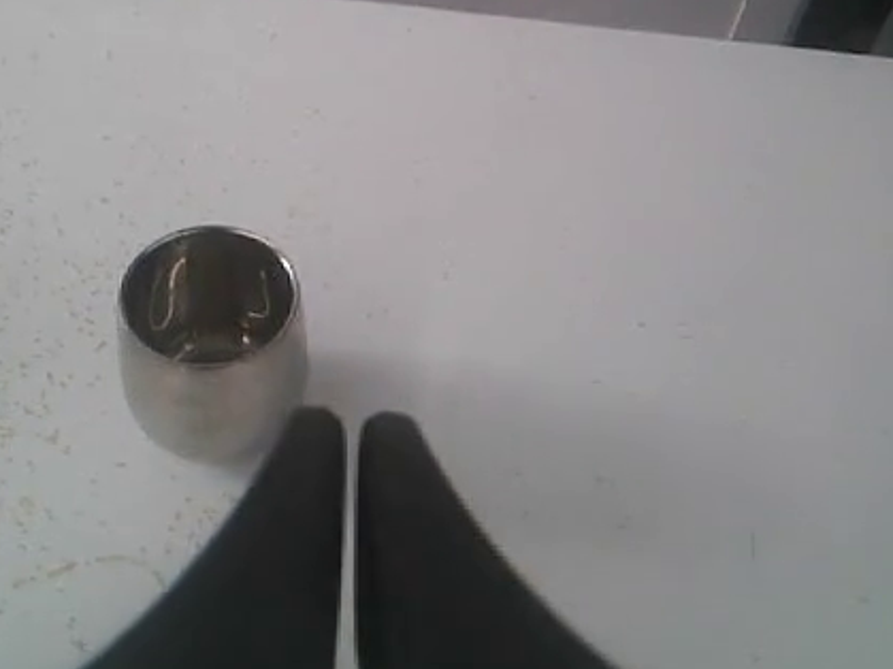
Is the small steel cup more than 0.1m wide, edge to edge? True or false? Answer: false
